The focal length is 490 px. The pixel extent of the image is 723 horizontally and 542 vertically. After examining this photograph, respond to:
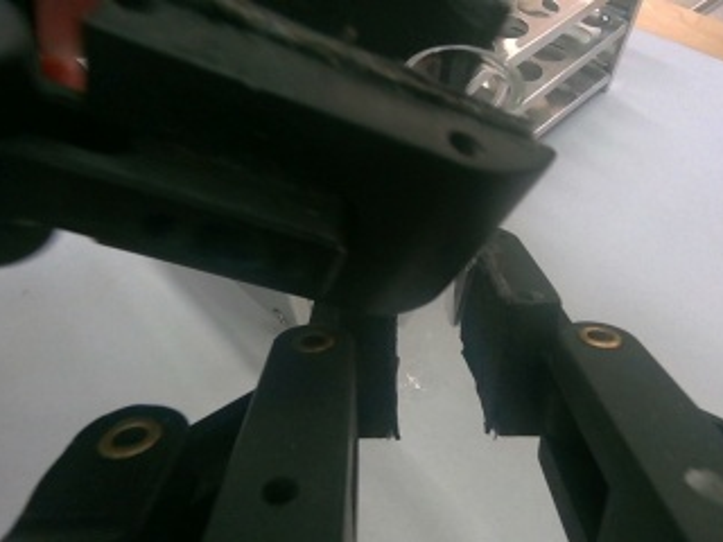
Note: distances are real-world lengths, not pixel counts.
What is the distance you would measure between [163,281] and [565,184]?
0.651 feet

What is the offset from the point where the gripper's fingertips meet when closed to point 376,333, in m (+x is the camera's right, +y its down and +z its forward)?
(-0.013, 0.005, -0.020)

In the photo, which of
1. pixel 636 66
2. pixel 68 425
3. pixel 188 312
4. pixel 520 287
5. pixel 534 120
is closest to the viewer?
pixel 520 287

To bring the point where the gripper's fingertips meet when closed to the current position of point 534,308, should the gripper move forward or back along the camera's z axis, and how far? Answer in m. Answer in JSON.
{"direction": "back", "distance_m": 0.028}

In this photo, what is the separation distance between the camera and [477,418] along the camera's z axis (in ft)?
0.578

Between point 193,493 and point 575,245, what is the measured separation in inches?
7.79

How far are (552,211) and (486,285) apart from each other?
0.159 m

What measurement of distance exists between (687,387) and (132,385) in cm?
21.1

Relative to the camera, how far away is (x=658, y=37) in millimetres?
323

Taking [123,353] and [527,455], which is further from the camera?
[123,353]

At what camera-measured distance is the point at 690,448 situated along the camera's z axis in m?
0.057

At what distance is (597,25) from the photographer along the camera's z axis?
0.825 ft

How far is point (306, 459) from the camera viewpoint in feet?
0.202

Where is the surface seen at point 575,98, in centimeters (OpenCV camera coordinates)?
(11.9, -9.7, 26.6)

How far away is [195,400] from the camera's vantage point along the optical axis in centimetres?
18.7

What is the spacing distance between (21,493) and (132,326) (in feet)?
0.219

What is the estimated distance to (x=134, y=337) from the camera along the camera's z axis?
205mm

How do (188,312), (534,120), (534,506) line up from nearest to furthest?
(534,506)
(188,312)
(534,120)

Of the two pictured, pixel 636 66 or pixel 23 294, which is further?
pixel 636 66

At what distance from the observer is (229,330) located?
204 mm

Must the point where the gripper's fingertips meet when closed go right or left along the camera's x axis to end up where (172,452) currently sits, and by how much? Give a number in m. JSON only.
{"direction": "left", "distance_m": 0.041}

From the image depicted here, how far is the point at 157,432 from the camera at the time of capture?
0.071 meters

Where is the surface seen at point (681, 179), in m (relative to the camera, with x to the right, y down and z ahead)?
(0.165, -0.047, 0.242)

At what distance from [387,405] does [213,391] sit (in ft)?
0.372

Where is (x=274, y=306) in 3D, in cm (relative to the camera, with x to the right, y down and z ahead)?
(-3.4, 1.4, 19.9)

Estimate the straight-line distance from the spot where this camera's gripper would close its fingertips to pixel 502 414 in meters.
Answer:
0.031

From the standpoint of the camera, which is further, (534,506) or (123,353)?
(123,353)
